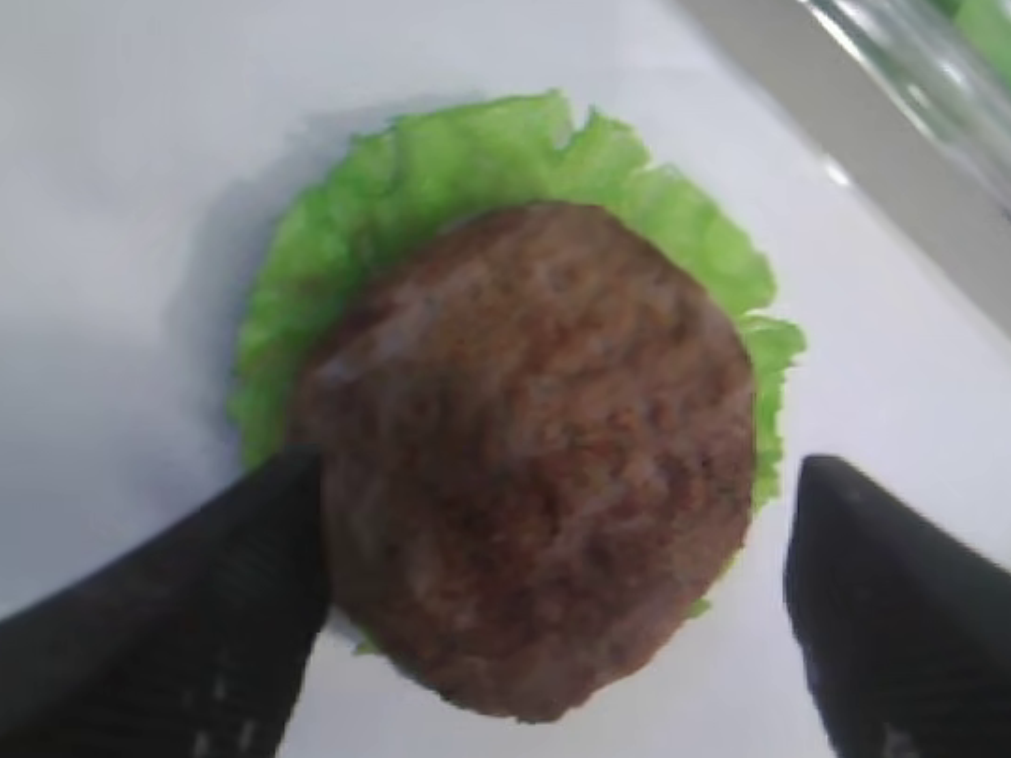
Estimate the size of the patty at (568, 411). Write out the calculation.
True size ≈ 8.8 cm
Opposite edges: (357, 622), (695, 285)
Size in pixels = √((695 - 357)² + (622 - 285)²) = 477 px
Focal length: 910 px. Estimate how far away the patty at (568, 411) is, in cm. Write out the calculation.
Distance = focal length × true size / size in pixels = 910 × 8.8 / 477 = 16.8 cm
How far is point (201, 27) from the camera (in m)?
0.179
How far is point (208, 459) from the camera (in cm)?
18.1
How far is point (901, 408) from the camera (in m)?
0.248
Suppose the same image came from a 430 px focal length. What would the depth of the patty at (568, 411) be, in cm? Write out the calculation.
Distance = focal length × true size / size in pixels = 430 × 8.8 / 477 = 7.9 cm
